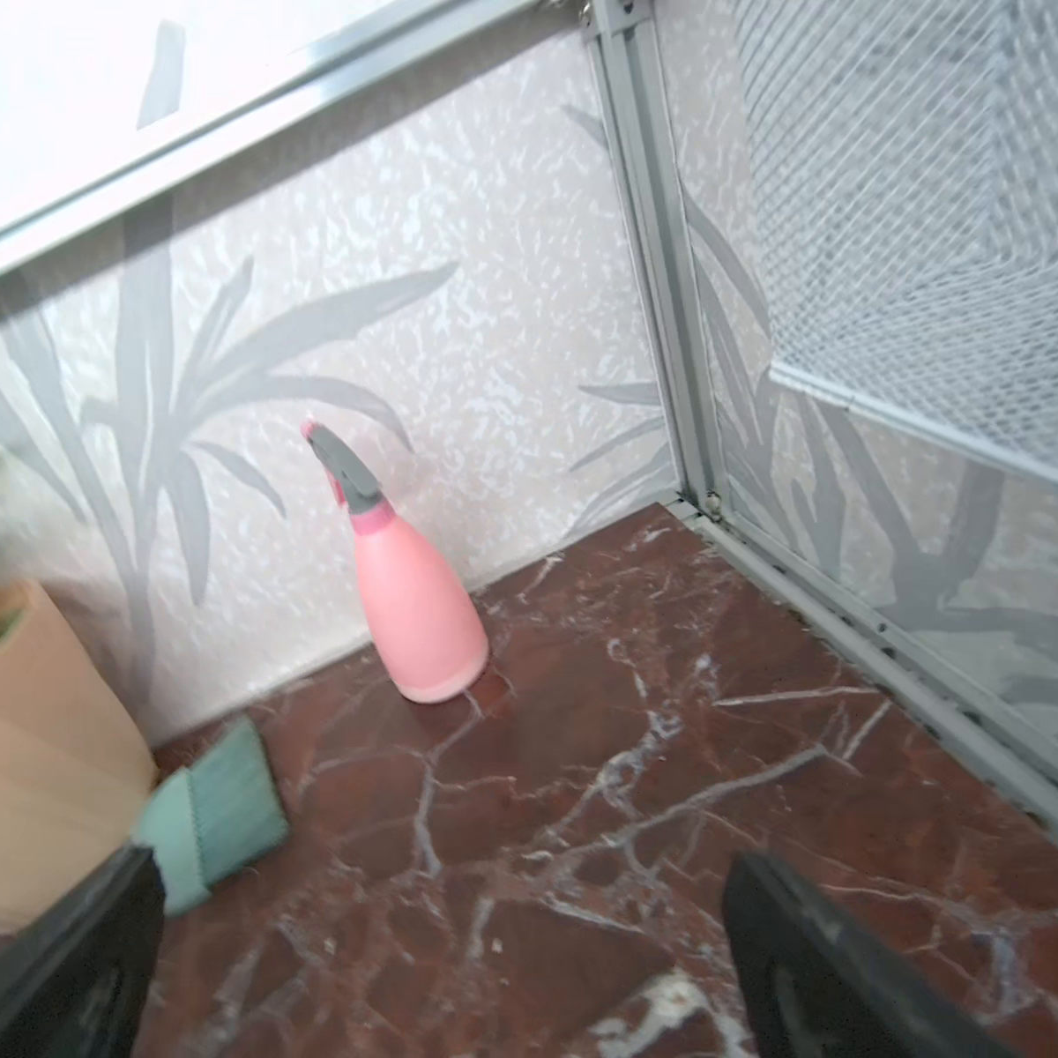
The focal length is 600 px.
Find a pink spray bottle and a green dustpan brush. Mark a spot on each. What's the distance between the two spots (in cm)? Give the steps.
Pink spray bottle: at (422, 619), depth: about 43.1 cm
Green dustpan brush: at (211, 821), depth: about 44.6 cm
Offset across the image: about 21.4 cm
Depth offset = 44.6 - 43.1 = 1.5 cm
Total distance = sqrt(offset across the image^2 + depth offset^2) = sqrt(21.4^2 + 1.5^2) = 21.5 cm
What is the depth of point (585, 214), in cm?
47.4
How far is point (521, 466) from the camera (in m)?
0.557
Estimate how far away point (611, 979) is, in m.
0.281
